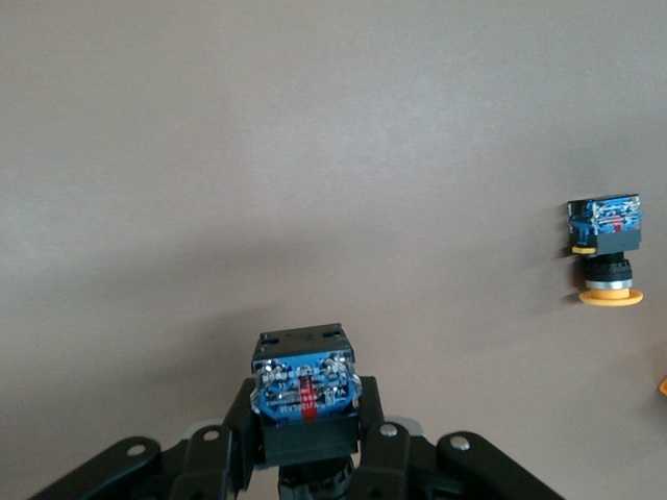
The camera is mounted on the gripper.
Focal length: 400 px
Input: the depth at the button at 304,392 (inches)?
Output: The depth is 5.3in.
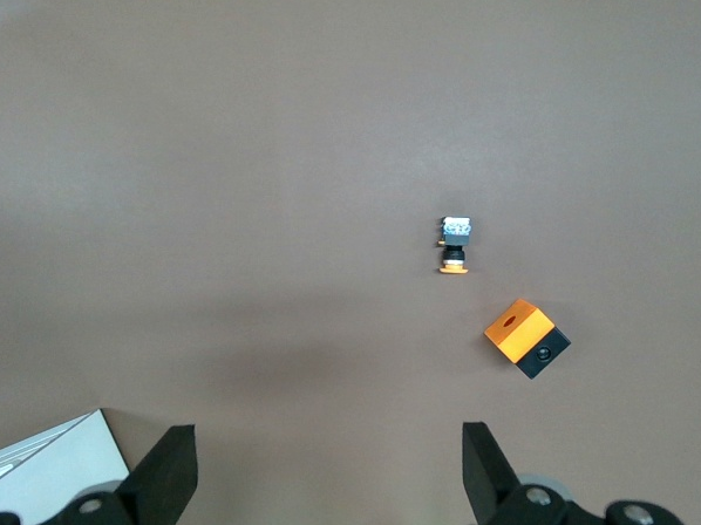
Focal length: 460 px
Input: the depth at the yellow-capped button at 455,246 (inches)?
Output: The depth is 24.3in.
